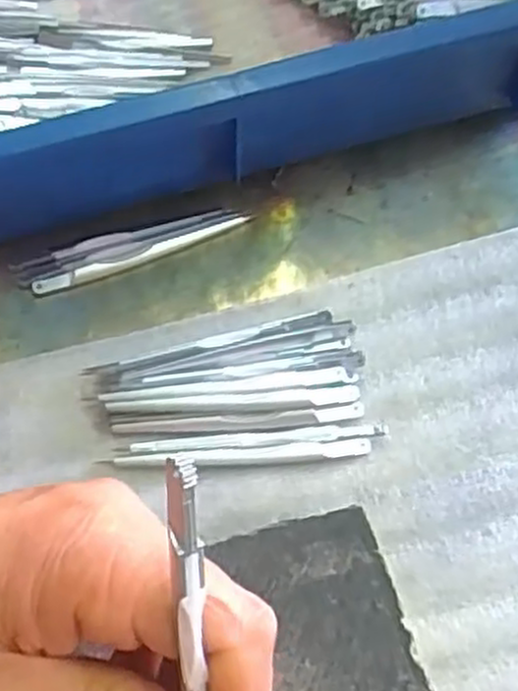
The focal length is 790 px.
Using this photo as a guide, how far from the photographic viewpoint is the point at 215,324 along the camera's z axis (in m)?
0.35

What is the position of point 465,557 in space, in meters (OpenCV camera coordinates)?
(0.077, 0.080, 0.303)

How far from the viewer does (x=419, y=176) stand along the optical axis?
0.39 meters

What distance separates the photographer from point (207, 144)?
0.34 meters

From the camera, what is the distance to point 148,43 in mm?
420

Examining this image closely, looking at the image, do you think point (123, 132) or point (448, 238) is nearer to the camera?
point (123, 132)

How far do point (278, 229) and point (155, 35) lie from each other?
0.14m

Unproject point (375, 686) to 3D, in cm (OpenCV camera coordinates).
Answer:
(3.3, 9.9, 23.0)

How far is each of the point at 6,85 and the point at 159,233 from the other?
0.350 ft

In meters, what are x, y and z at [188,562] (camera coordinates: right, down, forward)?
(-0.014, 0.043, 0.153)

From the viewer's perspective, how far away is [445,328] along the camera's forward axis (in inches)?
13.81

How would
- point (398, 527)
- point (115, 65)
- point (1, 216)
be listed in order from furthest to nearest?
1. point (115, 65)
2. point (1, 216)
3. point (398, 527)

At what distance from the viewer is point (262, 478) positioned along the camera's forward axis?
0.32 metres

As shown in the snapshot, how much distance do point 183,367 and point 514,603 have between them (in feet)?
0.51

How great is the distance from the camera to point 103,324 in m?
0.35

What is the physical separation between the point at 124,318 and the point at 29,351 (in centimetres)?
4.5

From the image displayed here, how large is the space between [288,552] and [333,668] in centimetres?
3.6

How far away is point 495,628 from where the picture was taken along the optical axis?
29.1 cm

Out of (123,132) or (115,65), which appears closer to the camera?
(123,132)

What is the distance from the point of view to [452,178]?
15.44 inches

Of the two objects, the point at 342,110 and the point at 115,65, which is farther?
the point at 115,65

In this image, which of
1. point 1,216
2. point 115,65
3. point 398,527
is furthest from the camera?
point 115,65

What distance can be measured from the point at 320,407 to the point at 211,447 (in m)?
0.05
